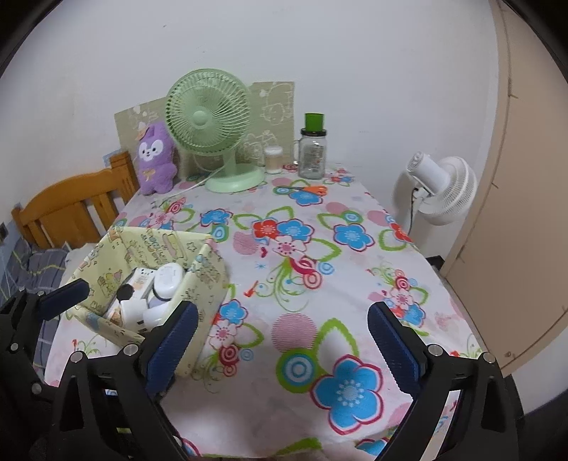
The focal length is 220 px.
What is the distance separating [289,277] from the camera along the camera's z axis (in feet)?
1.086

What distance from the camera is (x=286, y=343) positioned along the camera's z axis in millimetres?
249

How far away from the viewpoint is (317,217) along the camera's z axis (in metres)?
0.453

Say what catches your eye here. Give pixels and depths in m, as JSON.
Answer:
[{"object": "floral worktop", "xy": [320, 255], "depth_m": 0.364}, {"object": "orange scissors", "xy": [309, 189], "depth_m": 0.555}]

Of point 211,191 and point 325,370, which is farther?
point 211,191

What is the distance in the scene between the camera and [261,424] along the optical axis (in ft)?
0.559

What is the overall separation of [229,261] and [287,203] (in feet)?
0.692

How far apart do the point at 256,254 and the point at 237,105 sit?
31.4 centimetres

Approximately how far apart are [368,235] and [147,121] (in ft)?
2.348

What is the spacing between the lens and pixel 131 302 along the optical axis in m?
0.231

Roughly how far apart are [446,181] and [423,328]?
61.8cm

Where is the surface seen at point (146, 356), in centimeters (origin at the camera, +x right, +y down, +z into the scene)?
(-5.2, 4.4, 6.4)

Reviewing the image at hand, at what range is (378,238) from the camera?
0.396 meters

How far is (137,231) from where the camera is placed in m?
0.273

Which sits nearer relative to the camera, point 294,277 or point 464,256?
point 294,277

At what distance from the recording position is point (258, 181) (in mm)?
586

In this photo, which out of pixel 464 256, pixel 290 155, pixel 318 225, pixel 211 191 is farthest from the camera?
pixel 464 256

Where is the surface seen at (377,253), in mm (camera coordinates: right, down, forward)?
(171, 19, 365)
